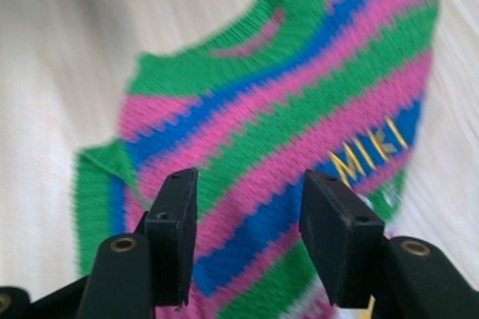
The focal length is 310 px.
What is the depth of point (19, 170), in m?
0.15
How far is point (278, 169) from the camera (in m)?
0.13
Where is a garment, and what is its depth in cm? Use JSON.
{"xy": [289, 97], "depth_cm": 14.0}
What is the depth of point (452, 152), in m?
0.14
